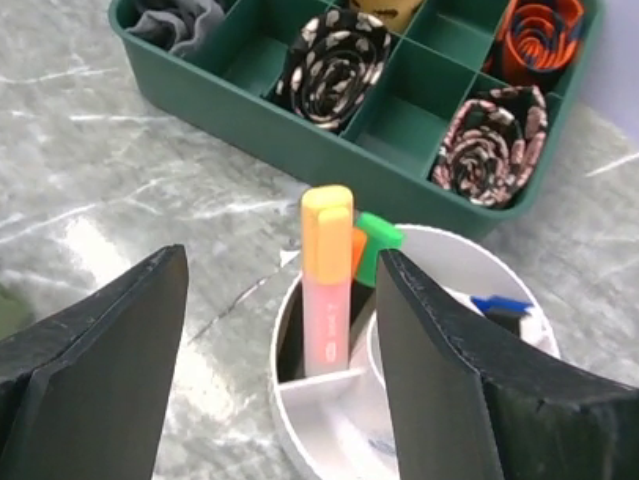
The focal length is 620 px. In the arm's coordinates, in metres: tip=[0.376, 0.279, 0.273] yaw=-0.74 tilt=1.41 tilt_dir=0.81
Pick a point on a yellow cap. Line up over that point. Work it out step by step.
Yellow cap: at (328, 205)
Spot straight below the gripper: (259, 433)
Gap right in the picture ~ 0.025 m
Gap up in the picture ~ 0.072 m
Picture right, in the arm's axes = (cos(yaw), sin(yaw)) = (cos(-0.74), sin(-0.74)) = (0.738, -0.674)
Picture up, in the arm's axes = (-sin(yaw), cos(yaw)) = (0.674, 0.738)
Move = gap right * picture right + gap up * picture up = 0.025 * (0.738, -0.674) + 0.072 * (0.674, 0.738) = (0.067, 0.036) m
Target = tip + move = (0.376, 0.279) + (0.067, 0.036) = (0.443, 0.315) m
Distance to move = sqrt(0.067**2 + 0.036**2) = 0.076 m
Lined up already (within 0.02 m)? 0.076 >= 0.02, so no
